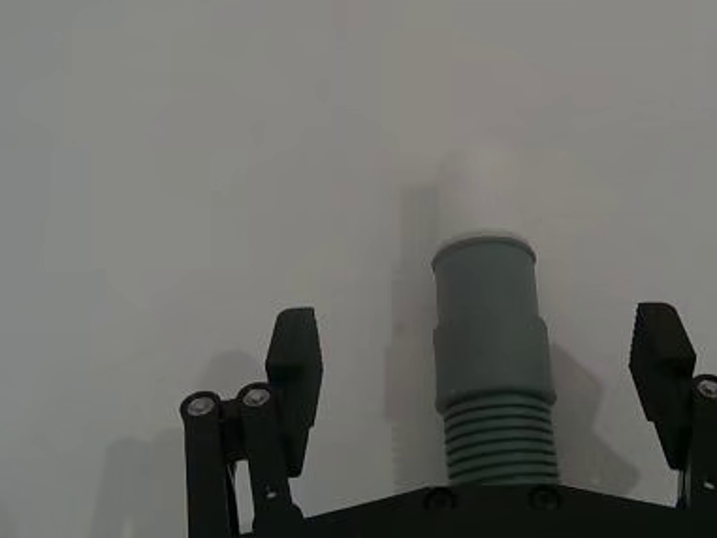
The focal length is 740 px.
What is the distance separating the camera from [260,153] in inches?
10.03

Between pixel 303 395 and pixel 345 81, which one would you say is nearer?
pixel 303 395

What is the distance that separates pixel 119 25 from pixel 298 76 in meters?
0.078

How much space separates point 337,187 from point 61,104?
0.108 metres

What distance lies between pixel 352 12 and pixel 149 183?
0.321ft

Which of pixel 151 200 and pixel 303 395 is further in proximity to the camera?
pixel 151 200

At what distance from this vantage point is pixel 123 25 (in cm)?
29.2

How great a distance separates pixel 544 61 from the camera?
25.0 cm

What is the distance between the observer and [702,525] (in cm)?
10.8

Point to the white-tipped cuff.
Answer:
(492, 322)

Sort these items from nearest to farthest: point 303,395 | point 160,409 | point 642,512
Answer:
point 642,512
point 303,395
point 160,409

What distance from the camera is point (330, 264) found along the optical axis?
231mm

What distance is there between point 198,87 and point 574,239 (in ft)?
0.475

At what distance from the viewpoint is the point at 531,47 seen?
0.834 ft

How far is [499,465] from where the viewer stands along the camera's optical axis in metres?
0.156

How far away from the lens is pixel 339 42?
0.271m

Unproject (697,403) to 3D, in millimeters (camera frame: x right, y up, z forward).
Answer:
(66, -26, 138)

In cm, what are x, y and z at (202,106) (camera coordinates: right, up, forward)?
(-5.4, 5.8, 26.7)
